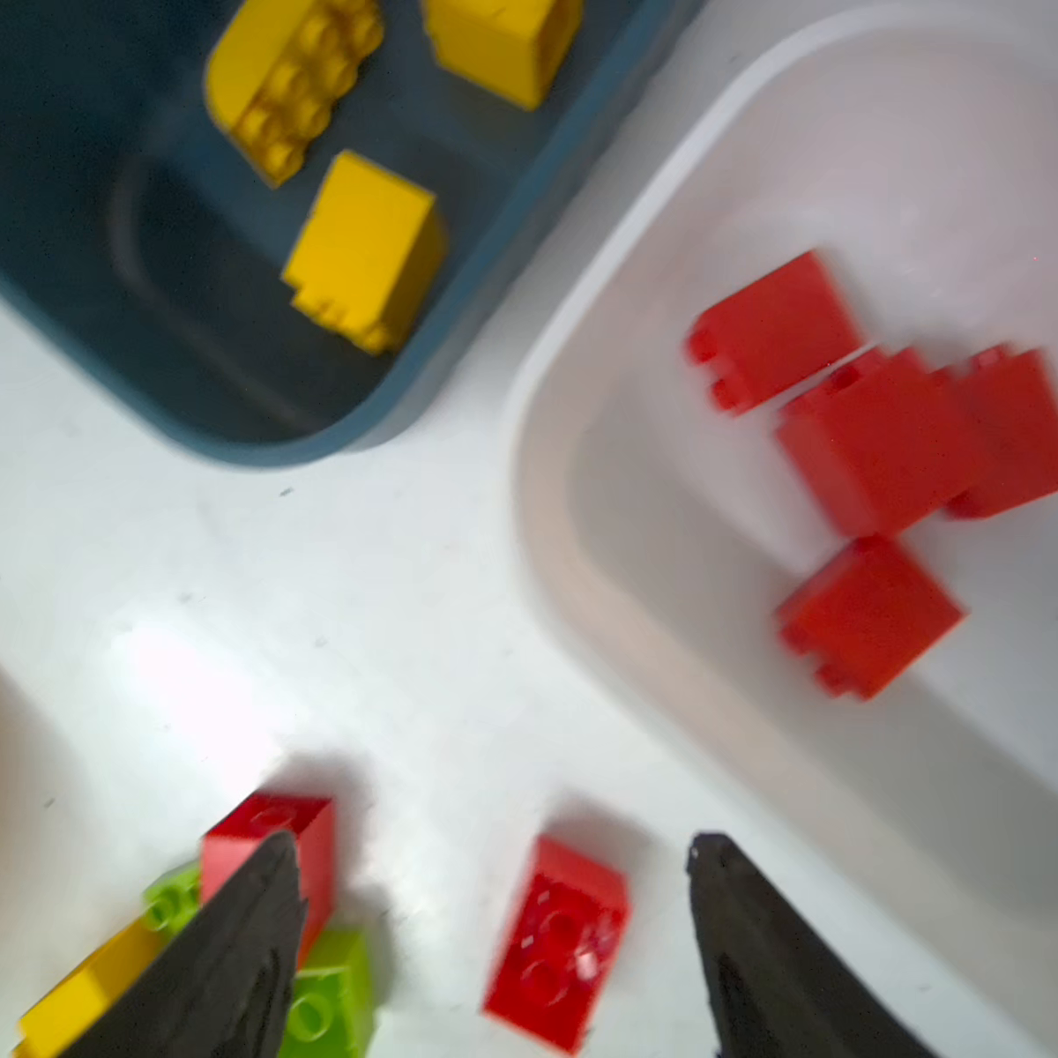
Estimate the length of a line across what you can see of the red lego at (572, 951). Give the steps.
True size: about 3.2 cm
Edges: (511, 927), (610, 966)
Size in pixels = sqrt((610 - 511)^2 + (966 - 927)^2) = 106 px
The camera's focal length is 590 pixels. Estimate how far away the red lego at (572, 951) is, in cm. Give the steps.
Depth = focal length * true size / size in pixels = 590 * 3.2 / 106 = 17.8 cm
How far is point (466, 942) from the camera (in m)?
0.211
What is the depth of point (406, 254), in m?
0.181
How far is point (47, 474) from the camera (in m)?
0.228
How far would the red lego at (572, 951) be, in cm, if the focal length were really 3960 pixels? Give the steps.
Depth = focal length * true size / size in pixels = 3960 * 3.2 / 106 = 119.5 cm
